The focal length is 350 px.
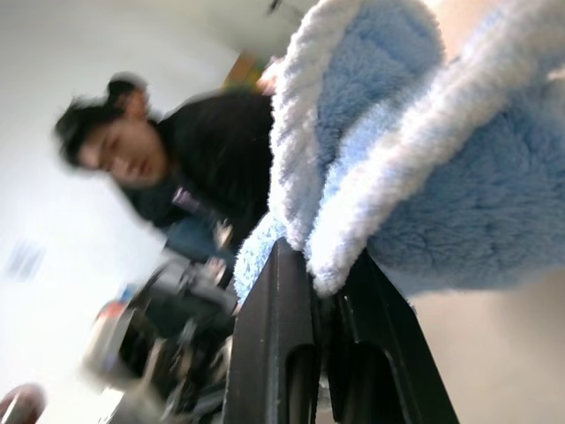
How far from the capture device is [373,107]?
0.080m

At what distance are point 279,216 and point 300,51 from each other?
0.116 feet

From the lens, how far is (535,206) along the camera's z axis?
0.073 m

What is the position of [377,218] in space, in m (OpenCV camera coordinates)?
(0.018, 0.001, 0.063)

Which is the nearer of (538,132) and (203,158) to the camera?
(538,132)

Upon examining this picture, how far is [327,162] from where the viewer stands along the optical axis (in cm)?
7.8

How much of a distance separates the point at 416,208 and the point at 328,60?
0.127 ft

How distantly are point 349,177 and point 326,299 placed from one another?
0.025m

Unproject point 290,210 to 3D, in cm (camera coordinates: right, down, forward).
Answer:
(0.3, 0.0, 7.4)

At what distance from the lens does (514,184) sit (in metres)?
0.074

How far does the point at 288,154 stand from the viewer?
0.246ft

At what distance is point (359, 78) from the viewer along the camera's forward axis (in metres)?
0.083

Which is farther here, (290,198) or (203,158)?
(203,158)

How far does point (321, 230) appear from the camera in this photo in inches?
2.72

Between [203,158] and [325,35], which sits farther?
[203,158]

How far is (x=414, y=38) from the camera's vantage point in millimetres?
85

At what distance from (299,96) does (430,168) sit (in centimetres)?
3.0

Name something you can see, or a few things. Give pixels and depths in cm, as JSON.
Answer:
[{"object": "towel", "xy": [459, 177], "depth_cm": 7.6}]
